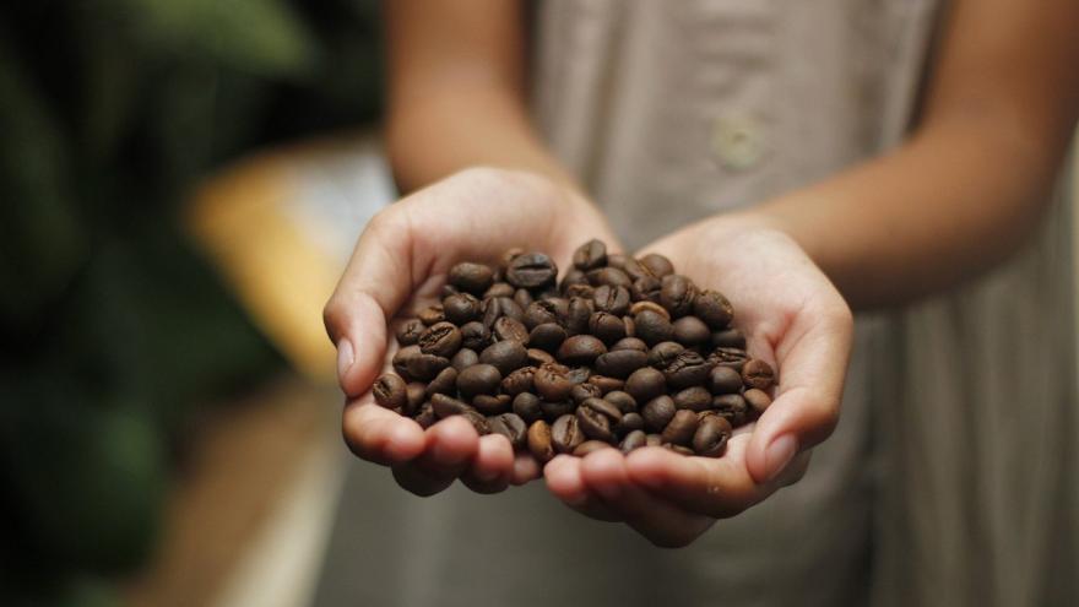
The camera sees the pile of coffee bean @ column 579, row 358 at a depth of 0.45 m.
The span of the pile of coffee bean @ column 579, row 358 along its longest direction is 0.09 m.
